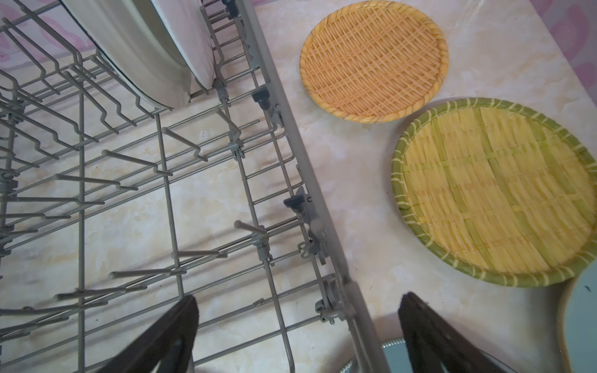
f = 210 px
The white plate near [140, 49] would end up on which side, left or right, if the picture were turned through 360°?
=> left
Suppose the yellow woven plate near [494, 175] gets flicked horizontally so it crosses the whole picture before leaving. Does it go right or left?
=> left
